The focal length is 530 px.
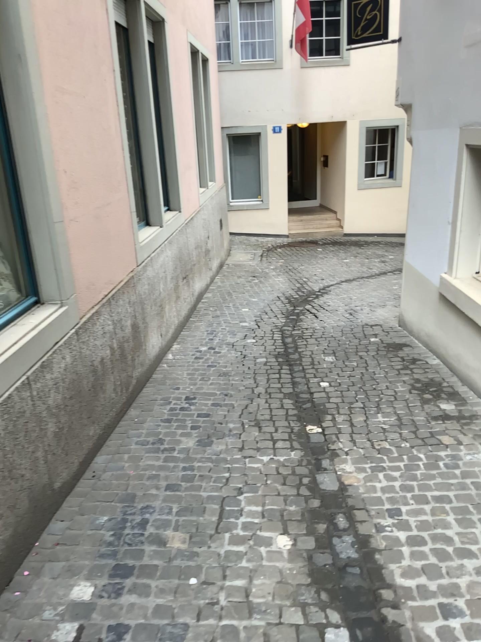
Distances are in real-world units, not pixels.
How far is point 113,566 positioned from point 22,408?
2.64 ft

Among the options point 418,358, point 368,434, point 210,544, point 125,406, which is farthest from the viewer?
point 418,358

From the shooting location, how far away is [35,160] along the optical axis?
9.15 feet

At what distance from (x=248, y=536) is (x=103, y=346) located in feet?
5.33

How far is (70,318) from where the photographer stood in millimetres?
2963

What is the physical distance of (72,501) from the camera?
2803mm

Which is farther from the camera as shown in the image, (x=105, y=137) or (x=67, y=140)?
(x=105, y=137)

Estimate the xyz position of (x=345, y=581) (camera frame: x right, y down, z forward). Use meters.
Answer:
(0.44, 1.12, 2.22)

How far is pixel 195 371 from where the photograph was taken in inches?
187

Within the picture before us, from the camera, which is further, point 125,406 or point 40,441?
point 125,406

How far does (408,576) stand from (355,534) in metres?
0.33

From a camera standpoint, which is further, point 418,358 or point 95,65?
point 418,358

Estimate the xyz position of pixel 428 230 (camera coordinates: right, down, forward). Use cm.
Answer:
(162, -71, 457)

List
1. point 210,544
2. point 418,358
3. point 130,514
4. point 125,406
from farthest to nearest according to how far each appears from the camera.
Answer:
point 418,358 > point 125,406 > point 130,514 > point 210,544

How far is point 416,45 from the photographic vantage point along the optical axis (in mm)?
4395

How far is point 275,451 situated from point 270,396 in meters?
0.88

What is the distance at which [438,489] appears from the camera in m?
2.81

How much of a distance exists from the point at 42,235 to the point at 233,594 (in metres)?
2.01

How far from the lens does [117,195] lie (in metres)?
3.82

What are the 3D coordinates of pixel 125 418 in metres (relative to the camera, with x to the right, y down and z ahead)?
(-0.81, 0.75, 3.80)

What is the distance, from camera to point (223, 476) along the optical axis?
304 cm

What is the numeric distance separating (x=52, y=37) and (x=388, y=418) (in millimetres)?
3143

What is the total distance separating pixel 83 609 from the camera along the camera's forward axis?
2.10 m
